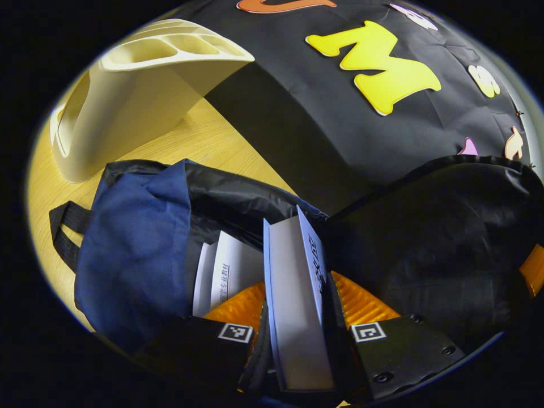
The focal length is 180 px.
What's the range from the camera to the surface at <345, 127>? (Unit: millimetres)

Roughly 383 millimetres from the viewpoint.

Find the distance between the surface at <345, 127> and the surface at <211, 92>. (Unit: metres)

Approximately 0.373 metres.

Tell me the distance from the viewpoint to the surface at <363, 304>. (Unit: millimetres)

84 millimetres from the camera.

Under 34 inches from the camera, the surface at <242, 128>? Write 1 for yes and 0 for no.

1

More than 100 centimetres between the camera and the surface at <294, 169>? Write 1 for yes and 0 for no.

0

